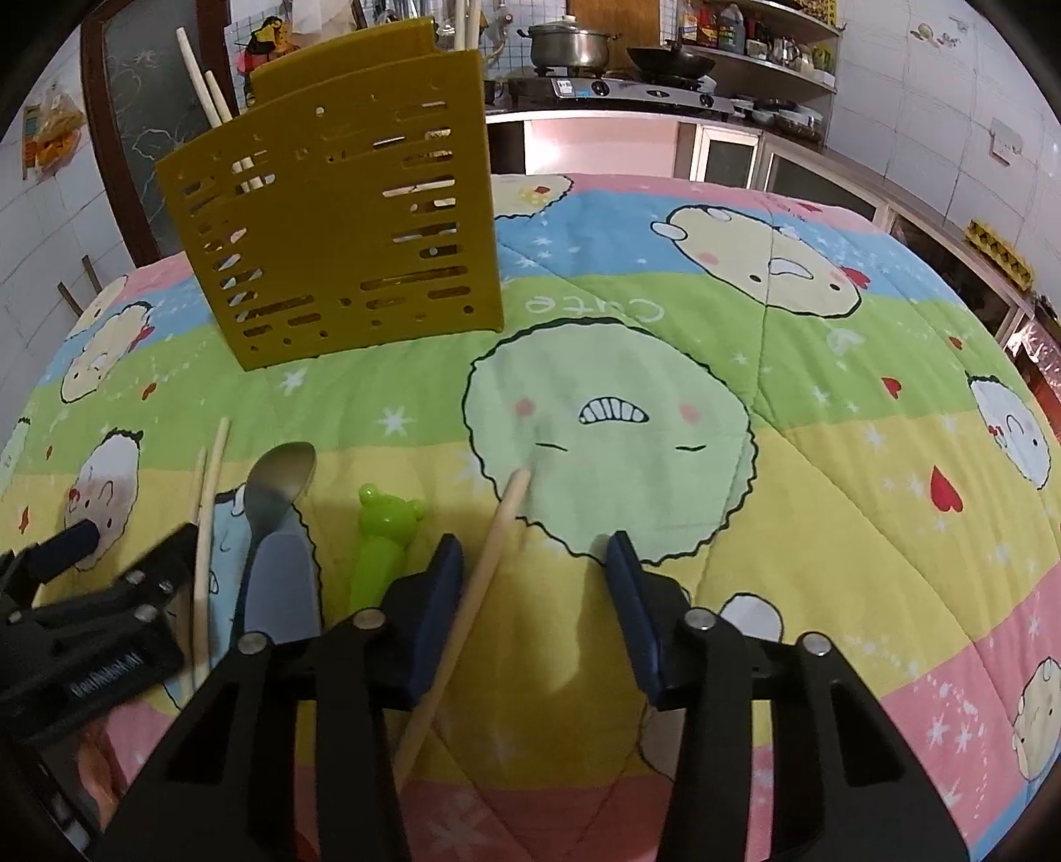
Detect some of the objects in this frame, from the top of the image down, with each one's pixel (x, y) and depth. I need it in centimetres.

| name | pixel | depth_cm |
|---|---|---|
| gas stove | [676, 97] | 88.9 |
| yellow plastic basket | [353, 209] | 13.6 |
| metal spoon | [274, 482] | 13.4 |
| green bear-shaped utensil | [388, 524] | 11.9 |
| gray plastic utensil | [282, 602] | 10.1 |

